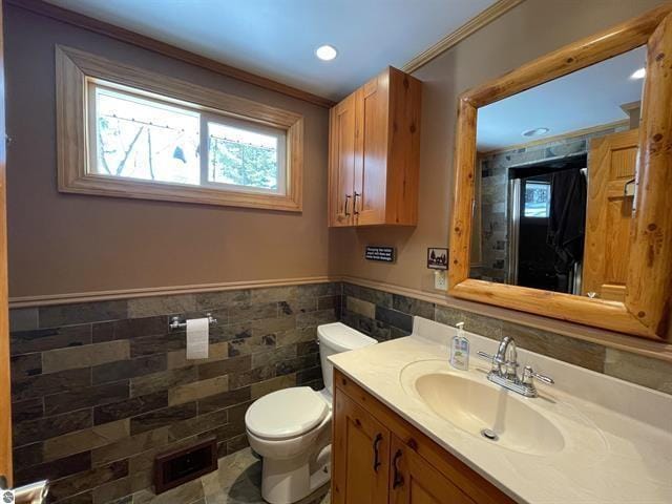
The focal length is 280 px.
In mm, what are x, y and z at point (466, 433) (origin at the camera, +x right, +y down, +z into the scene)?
(385, 533, 826)

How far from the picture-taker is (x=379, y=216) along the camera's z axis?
1.57 metres

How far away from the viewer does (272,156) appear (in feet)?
6.73

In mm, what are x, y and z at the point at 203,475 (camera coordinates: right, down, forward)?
(-805, 1352, 1700)

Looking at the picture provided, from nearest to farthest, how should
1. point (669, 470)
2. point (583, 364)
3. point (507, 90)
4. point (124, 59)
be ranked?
point (669, 470)
point (583, 364)
point (507, 90)
point (124, 59)

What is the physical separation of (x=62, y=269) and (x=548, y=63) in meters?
2.33

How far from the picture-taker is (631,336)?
36.1 inches

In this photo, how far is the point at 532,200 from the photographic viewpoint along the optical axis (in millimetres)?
1220

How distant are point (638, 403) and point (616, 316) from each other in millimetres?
273

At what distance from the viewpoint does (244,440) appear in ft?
6.19

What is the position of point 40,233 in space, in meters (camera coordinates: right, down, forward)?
(-1.41, -0.09, 1.34)

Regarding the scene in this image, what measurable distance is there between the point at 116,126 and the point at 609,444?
97.8 inches

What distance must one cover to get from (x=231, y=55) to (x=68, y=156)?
1.01 meters

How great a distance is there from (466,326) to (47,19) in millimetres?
2474

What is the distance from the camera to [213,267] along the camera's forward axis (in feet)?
5.78

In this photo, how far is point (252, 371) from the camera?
6.23 feet

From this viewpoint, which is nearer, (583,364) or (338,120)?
(583,364)

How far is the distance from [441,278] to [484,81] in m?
0.97

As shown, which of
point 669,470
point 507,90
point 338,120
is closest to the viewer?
point 669,470

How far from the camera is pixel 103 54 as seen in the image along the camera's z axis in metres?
1.43

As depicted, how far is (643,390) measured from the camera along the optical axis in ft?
2.91

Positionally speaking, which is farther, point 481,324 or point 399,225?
point 399,225

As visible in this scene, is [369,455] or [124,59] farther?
[124,59]
